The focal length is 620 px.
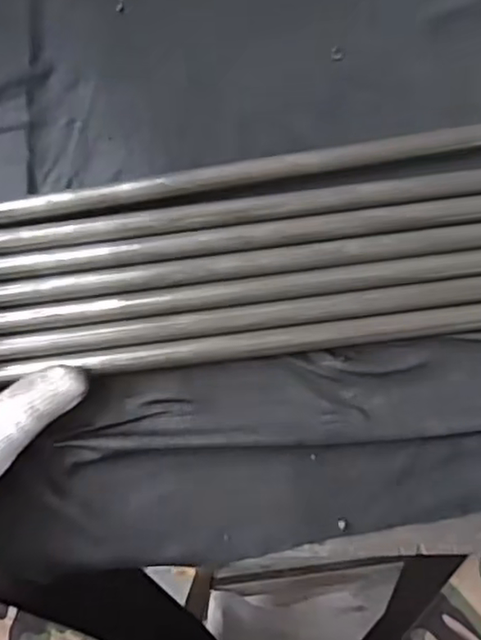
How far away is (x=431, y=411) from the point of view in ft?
1.056

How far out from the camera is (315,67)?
34.3 centimetres

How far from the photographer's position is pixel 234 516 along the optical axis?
324 mm

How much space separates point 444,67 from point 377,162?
0.071m

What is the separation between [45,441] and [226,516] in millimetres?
101

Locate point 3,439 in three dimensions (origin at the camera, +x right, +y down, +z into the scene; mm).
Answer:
(-115, 58, 309)

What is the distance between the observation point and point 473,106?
335mm

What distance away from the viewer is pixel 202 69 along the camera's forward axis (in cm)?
34.6

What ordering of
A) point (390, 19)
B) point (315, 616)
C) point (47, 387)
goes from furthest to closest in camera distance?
point (315, 616), point (390, 19), point (47, 387)

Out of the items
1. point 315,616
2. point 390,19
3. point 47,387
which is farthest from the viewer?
point 315,616

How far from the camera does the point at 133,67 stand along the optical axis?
0.349 metres

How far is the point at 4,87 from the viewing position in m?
0.349

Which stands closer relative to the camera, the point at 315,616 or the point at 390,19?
the point at 390,19

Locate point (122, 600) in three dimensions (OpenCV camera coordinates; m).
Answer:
(-0.085, 0.203, 0.458)

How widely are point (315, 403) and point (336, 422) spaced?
0.58 inches

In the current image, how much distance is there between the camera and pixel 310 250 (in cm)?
32.6

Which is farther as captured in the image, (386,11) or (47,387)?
(386,11)

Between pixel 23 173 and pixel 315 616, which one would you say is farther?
pixel 315 616

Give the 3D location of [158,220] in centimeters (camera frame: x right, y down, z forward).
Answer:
(-4.3, -5.3, 32.8)

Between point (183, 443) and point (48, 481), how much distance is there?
7.3 cm

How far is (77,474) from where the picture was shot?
0.329 meters

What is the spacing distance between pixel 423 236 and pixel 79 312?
185mm

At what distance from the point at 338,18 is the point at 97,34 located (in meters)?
0.136
